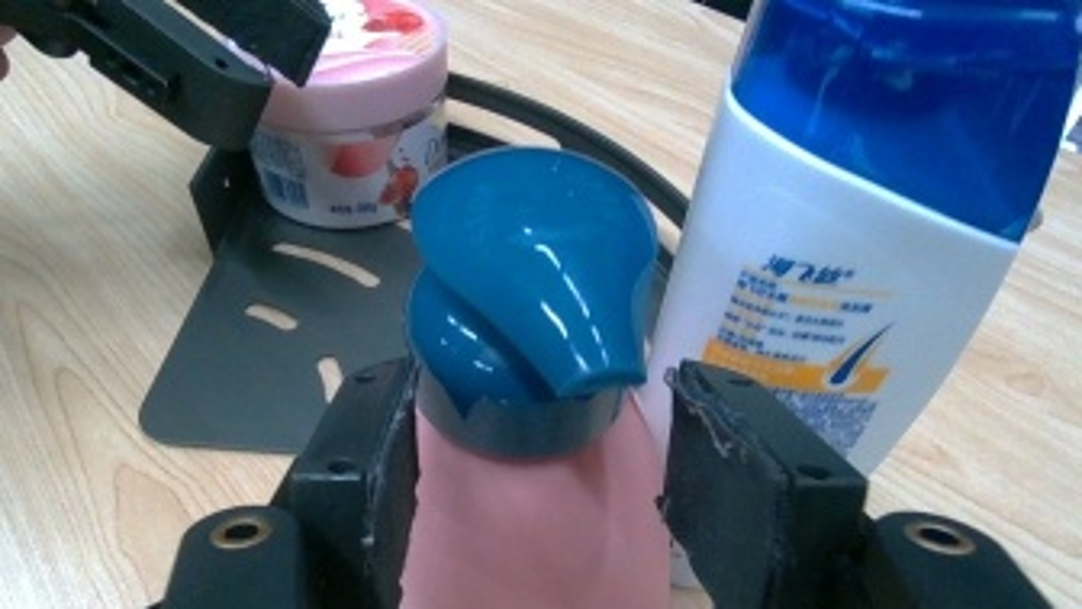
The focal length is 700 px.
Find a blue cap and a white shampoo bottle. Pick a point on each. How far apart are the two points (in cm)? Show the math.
Blue cap: at (536, 275), depth ≈ 7.3 cm
White shampoo bottle: at (838, 291), depth ≈ 12.1 cm
Offset in the image plane ≈ 5.7 cm
Depth offset = 12.1 − 7.3 = 4.8 cm
Straight-line distance = √(offset in the image plane² + depth offset²) = √(5.7² + 4.8²) = 7.5 cm
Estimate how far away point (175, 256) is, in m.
0.313
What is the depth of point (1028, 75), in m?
0.094
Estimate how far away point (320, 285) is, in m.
0.299
